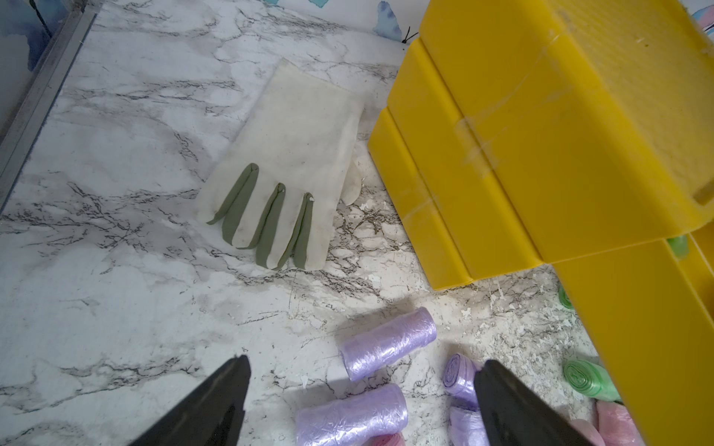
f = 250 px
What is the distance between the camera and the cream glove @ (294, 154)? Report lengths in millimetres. 311
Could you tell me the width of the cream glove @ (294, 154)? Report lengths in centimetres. 14.1
